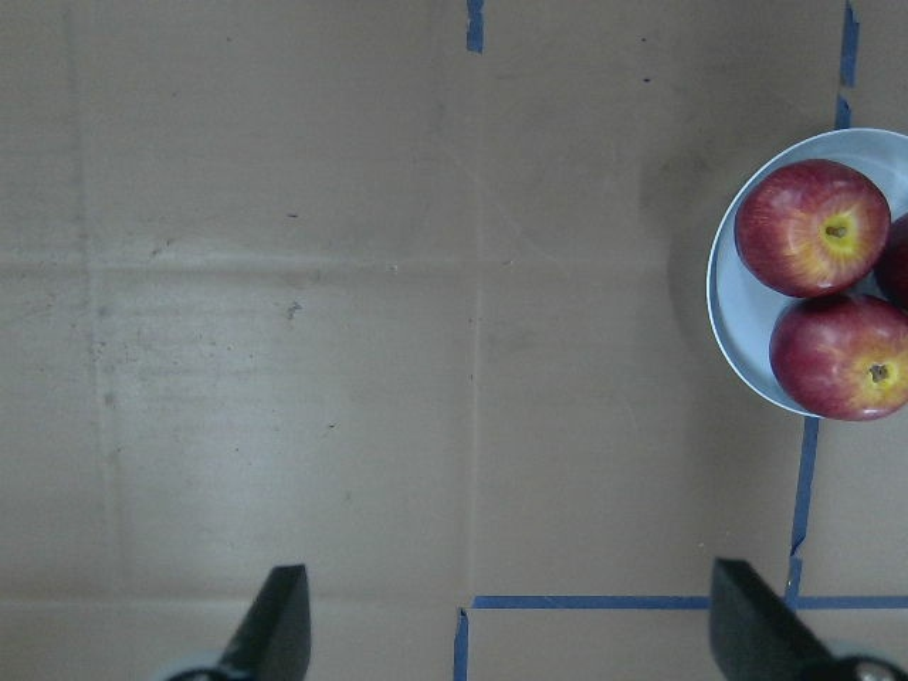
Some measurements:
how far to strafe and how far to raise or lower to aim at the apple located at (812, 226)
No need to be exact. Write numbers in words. right by one hundred eighty millimetres, then up by one hundred millimetres
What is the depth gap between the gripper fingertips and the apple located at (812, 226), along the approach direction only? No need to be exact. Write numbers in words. two hundred eleven millimetres
